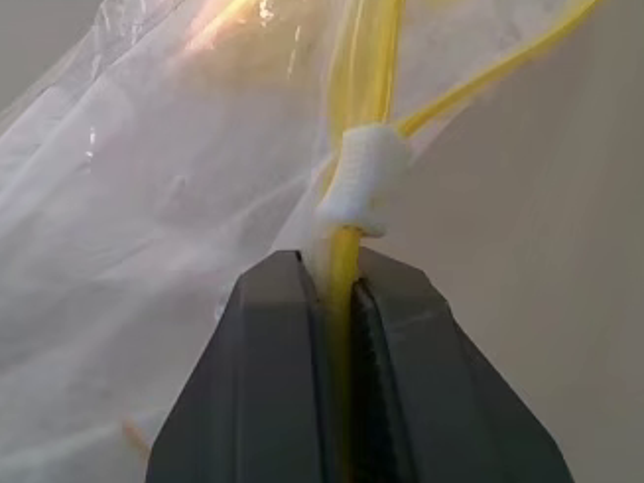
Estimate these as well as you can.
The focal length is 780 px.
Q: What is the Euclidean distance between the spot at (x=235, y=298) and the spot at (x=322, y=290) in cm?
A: 1.0 cm
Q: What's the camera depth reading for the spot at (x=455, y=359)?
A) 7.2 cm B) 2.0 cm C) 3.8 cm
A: A)
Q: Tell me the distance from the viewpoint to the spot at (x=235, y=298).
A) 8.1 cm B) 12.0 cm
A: A)
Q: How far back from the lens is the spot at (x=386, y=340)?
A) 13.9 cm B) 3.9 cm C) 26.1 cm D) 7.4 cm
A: D)
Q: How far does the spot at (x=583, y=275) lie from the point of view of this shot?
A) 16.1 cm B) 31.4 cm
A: A)
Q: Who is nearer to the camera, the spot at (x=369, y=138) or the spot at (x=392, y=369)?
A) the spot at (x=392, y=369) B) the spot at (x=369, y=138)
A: A)
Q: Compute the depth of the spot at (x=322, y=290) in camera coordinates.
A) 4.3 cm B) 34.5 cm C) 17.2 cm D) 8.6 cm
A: D)
